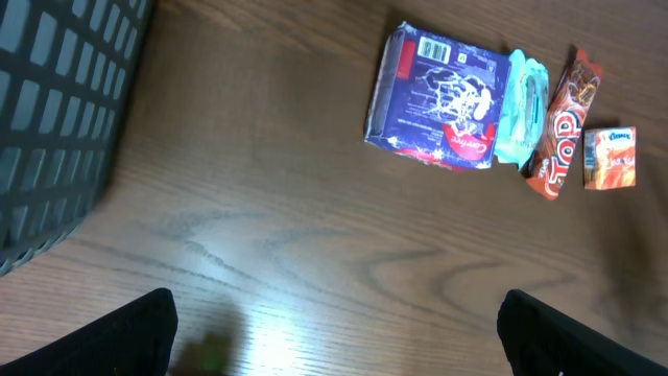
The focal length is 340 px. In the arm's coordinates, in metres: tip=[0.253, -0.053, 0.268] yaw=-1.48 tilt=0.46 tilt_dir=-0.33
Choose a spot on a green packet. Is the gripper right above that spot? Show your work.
Green packet: at (525, 102)
Where the gripper would land: (283, 210)
Gap right in the picture ≈ 0.258 m
Gap up in the picture ≈ 0.122 m
Picture right, in the arm's axes = (cos(yaw), sin(yaw)) = (cos(-1.48), sin(-1.48)) = (0.091, -0.996)
Picture up, in the arm's axes = (-sin(yaw), cos(yaw)) = (0.996, 0.091)
Move = gap right × picture right + gap up × picture up = 0.258 × (0.091, -0.996) + 0.122 × (0.996, 0.091) = (0.145, -0.246) m
Goal = tip + move = (0.253, -0.053) + (0.145, -0.246) = (0.398, -0.299) m
Length of the move = √(0.145² + (-0.246)²) = 0.286 m
Lined up (within 0.02 m)? 0.286 ≥ 0.02, so no
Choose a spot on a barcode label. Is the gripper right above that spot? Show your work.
Barcode label: at (432, 50)
Where the gripper would land: (283, 210)
Gap right in the picture ≈ 0.138 m
Gap up in the picture ≈ 0.161 m
Picture right, in the arm's axes = (cos(yaw), sin(yaw)) = (cos(-1.48), sin(-1.48)) = (0.091, -0.996)
Picture up, in the arm's axes = (-sin(yaw), cos(yaw)) = (0.996, 0.091)
Move = gap right × picture right + gap up × picture up = 0.138 × (0.091, -0.996) + 0.161 × (0.996, 0.091) = (0.173, -0.123) m
Goal = tip + move = (0.253, -0.053) + (0.173, -0.123) = (0.426, -0.176) m
Length of the move = √(0.173² + (-0.123)²) = 0.212 m
Lined up (within 0.02 m)? 0.212 ≥ 0.02, so no
